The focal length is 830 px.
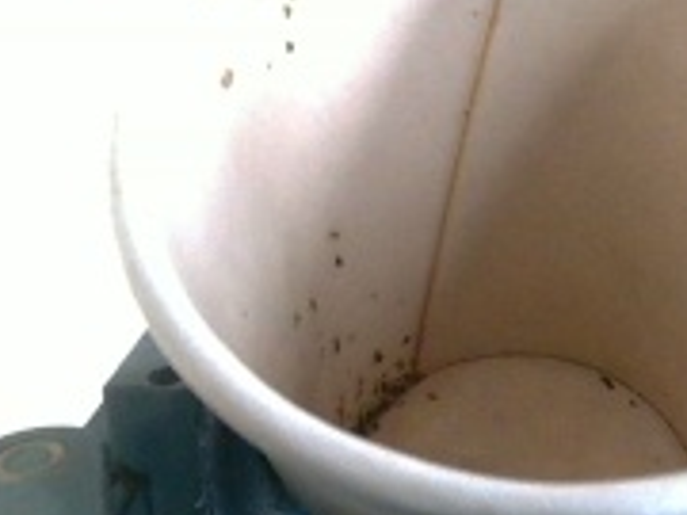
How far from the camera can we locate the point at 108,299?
46.6cm

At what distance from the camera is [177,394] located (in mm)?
72

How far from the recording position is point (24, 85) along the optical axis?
351 mm

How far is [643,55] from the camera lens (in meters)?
0.096

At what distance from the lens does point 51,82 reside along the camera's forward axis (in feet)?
1.195

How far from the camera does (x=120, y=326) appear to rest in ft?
1.596
